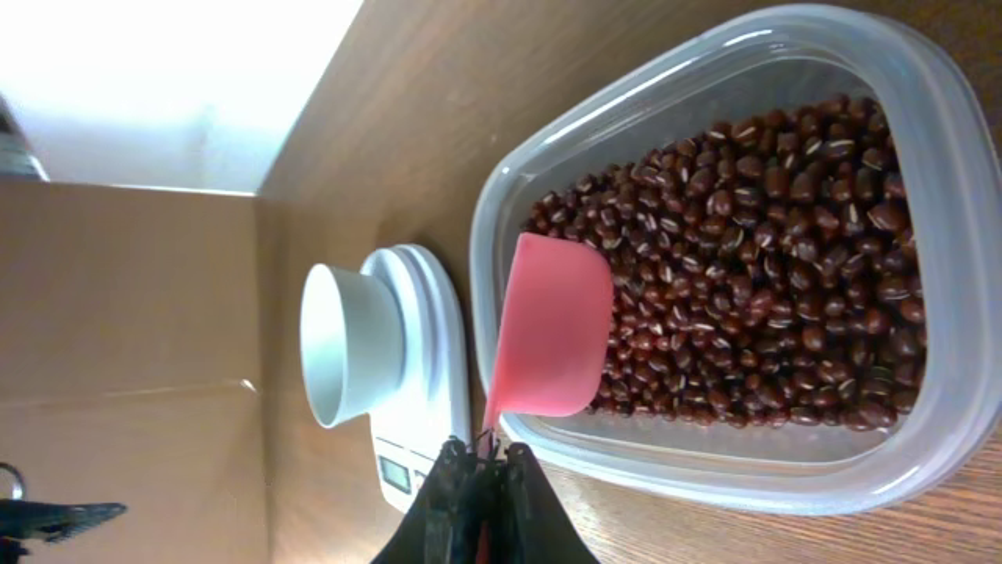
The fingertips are 14 cm off the table.
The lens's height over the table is 19 cm.
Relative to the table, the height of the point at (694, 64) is 7 cm.
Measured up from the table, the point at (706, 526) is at 0 cm.
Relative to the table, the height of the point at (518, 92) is 0 cm.
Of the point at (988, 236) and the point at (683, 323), the point at (683, 323) is lower.
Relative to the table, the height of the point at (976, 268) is 7 cm.
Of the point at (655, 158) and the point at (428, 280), the point at (428, 280) is lower.
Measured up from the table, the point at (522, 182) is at 7 cm.
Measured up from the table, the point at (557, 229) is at 5 cm.
